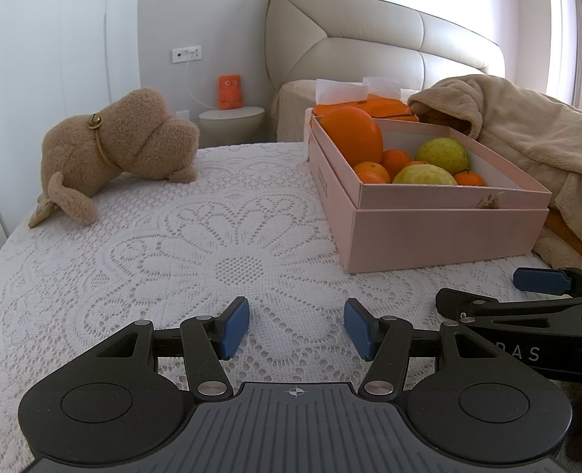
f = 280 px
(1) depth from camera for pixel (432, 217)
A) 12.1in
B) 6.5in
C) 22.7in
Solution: B
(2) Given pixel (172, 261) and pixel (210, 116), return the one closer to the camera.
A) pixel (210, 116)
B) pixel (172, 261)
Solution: B
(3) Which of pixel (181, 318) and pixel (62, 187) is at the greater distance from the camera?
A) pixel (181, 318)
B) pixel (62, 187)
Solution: B
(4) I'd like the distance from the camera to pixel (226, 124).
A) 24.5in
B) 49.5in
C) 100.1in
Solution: B
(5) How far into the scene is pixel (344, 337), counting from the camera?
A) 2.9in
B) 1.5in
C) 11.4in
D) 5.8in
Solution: D
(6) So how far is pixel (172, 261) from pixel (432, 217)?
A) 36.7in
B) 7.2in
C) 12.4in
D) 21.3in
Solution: B
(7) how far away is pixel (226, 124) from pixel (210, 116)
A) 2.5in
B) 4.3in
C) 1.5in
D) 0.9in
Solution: B
